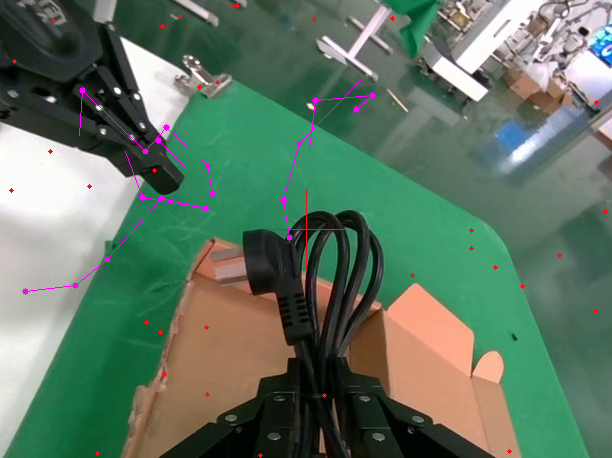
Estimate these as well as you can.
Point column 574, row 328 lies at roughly 2.5 m from the camera.
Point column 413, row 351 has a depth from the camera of 0.4 m.
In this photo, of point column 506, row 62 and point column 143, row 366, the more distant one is point column 506, row 62.
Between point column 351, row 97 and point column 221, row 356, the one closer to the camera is point column 221, row 356.
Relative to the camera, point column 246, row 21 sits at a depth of 3.0 m.
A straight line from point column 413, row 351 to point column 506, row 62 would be 6.4 m long.
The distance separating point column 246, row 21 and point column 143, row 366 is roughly 3.2 m.
